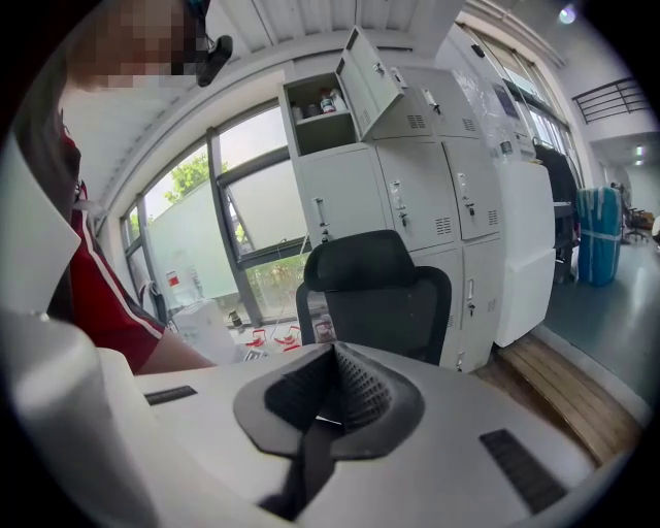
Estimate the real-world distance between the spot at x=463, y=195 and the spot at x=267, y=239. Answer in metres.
1.51 m

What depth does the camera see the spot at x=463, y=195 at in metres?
0.51 m

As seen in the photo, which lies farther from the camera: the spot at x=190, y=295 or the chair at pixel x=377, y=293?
The spot at x=190, y=295

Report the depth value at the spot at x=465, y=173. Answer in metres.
0.49 m

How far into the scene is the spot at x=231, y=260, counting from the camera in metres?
1.38 m

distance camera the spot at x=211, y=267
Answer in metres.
1.49 m

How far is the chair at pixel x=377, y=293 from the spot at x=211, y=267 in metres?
1.80 m

